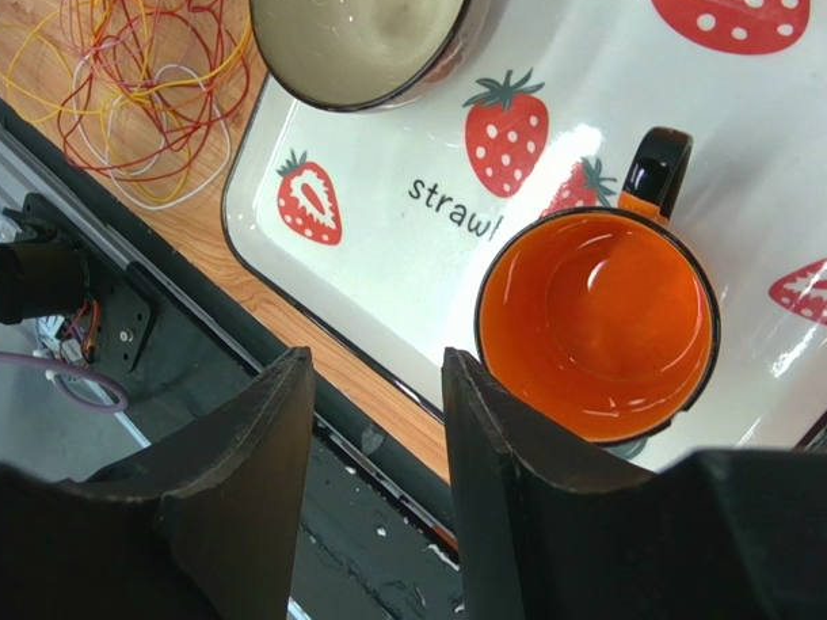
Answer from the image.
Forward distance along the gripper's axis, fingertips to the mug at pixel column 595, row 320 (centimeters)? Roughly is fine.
Approximately 9 centimeters.
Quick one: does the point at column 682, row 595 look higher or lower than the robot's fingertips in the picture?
In the picture, the point at column 682, row 595 appears lower than the robot's fingertips.
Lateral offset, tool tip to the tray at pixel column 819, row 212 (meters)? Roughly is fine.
It comes to 0.19 meters right.
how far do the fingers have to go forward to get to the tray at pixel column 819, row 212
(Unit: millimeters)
Around 100 millimeters forward.
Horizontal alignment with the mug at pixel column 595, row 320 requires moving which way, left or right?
That's right.
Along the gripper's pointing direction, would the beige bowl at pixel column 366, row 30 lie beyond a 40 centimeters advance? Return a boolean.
False
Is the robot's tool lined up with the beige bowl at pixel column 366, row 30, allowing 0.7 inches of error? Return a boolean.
False
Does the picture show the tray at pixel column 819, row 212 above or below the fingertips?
The tray at pixel column 819, row 212 appears above the fingertips in the picture.
